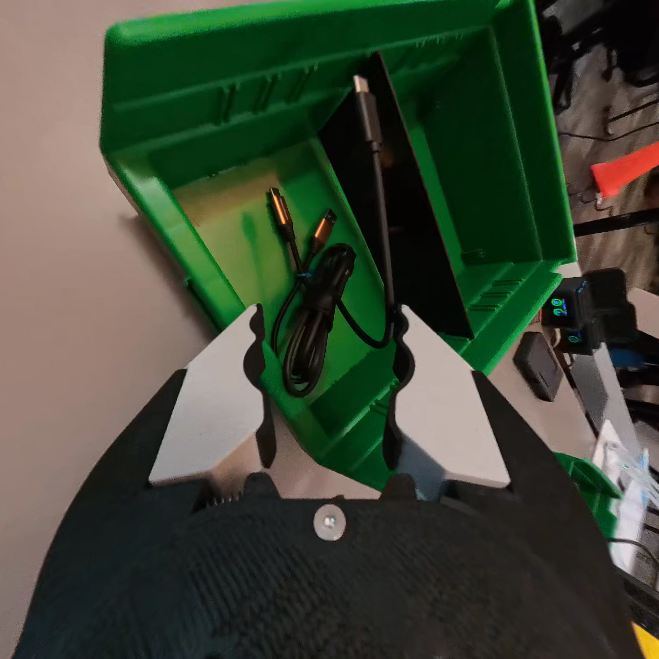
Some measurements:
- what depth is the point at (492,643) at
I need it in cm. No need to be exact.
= 4
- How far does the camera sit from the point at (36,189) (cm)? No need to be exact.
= 15
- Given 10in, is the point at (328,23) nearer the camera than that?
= yes
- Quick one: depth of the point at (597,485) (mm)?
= 417
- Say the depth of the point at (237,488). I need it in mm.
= 68
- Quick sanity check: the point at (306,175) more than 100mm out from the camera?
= yes
